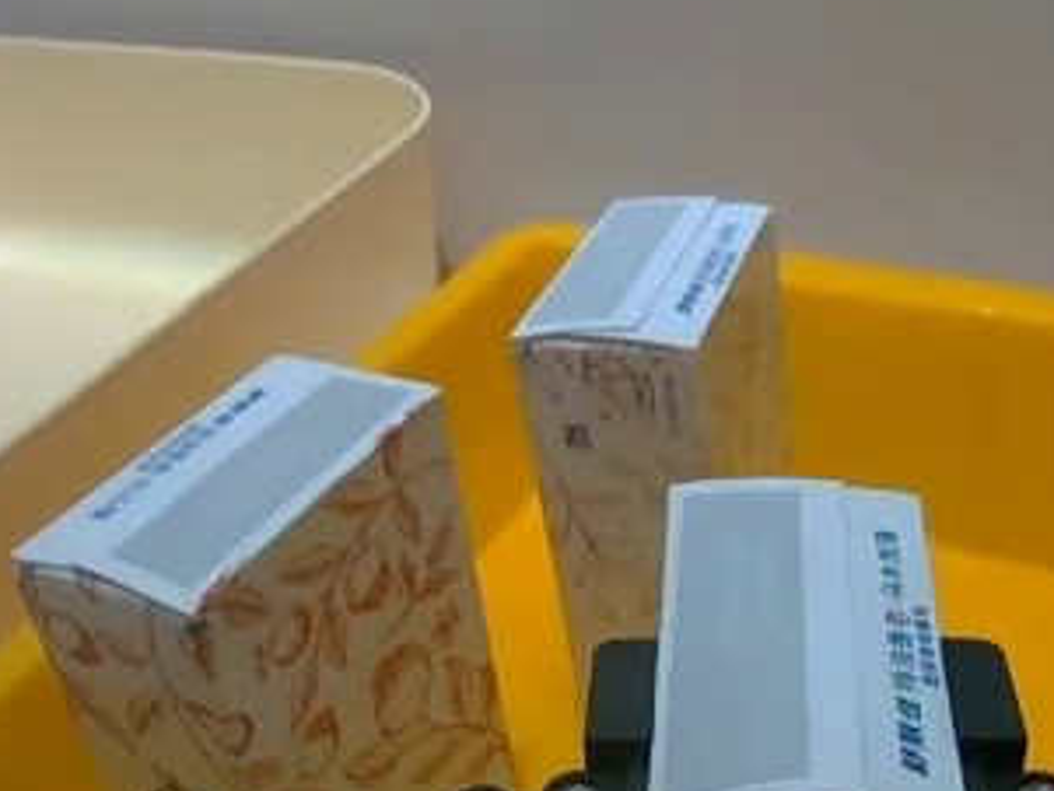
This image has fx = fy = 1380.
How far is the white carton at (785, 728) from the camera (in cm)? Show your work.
True span ≈ 3.3 cm
Opposite edges: (657, 732), (951, 724)
Span in the image = √((951 - 657)² + (732 - 724)²) = 294 px
Depth = focal length × true span / span in the image = 1380 × 3.3 / 294 = 15.5 cm
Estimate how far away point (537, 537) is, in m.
0.36
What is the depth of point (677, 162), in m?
0.43
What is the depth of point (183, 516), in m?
0.20
